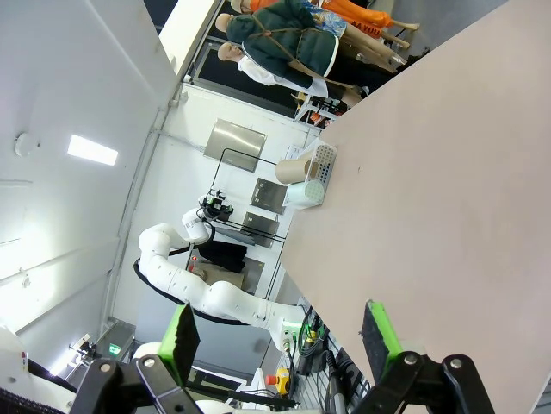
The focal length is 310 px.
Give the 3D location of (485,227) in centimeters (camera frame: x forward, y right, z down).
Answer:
(29.6, 23.3, 0.9)

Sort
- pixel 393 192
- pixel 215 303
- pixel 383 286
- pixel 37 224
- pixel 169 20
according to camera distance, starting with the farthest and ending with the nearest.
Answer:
pixel 169 20
pixel 37 224
pixel 215 303
pixel 393 192
pixel 383 286

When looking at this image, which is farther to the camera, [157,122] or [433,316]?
[157,122]

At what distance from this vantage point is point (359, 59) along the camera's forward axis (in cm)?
229.1

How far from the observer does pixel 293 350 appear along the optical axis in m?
1.062

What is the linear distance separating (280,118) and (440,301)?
13.812ft

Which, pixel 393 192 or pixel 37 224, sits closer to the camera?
pixel 393 192

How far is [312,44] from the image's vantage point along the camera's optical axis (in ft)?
6.192

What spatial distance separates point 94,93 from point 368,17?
8.098ft

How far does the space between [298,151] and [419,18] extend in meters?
2.382

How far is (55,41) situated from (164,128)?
8.630ft

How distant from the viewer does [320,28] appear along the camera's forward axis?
2017 millimetres

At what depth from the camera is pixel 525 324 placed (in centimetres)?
20.5

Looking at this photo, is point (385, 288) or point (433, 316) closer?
point (433, 316)

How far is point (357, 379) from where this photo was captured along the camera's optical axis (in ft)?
2.216

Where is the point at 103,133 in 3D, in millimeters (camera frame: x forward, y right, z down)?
(2489, -1584, -781)

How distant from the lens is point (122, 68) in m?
2.341

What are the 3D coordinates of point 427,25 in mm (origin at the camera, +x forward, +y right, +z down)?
(2246, 1370, -1763)

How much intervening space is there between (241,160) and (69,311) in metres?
2.865

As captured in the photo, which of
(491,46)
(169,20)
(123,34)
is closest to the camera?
(491,46)

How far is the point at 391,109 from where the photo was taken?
2.113 feet

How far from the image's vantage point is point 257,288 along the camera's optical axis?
172.30 inches

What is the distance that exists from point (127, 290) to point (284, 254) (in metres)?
3.427
